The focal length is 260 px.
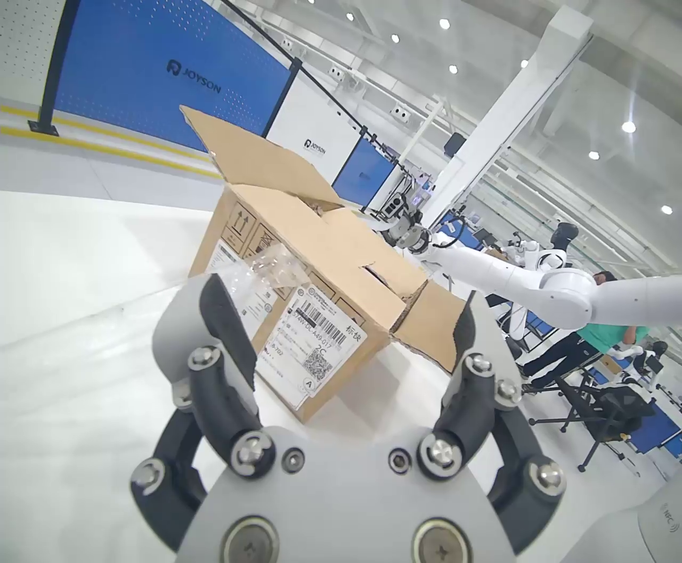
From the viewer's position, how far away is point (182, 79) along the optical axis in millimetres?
1621

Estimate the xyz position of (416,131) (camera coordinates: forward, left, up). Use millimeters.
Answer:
(5693, -1570, 3402)

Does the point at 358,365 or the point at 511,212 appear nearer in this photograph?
the point at 358,365

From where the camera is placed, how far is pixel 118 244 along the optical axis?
32.4 cm

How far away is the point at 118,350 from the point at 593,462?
12.592 ft

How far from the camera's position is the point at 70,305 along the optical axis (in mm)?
236

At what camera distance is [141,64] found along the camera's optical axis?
1413mm

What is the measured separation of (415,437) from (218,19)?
2418 millimetres

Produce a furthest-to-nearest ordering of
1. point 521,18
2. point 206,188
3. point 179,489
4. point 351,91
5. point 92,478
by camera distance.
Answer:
1. point 351,91
2. point 521,18
3. point 206,188
4. point 92,478
5. point 179,489

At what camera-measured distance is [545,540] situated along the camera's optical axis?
1.29 metres

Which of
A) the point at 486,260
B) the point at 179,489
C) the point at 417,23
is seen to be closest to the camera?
the point at 179,489

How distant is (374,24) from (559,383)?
7.26 meters

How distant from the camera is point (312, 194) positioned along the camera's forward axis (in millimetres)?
423

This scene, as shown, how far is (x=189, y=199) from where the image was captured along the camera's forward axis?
5.517ft

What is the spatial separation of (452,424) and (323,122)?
10.486ft

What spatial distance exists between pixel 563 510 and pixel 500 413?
258.6cm

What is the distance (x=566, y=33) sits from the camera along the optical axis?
299.9 cm

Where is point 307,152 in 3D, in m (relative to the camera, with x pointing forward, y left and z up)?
(2.869, 0.454, 1.477)

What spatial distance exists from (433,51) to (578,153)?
12.478ft

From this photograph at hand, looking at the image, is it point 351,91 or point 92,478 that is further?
point 351,91

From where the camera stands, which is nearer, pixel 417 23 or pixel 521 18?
pixel 521 18

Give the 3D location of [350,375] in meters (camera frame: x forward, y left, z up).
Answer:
(0.254, -0.004, -0.094)

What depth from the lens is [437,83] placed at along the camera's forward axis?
17.561 feet
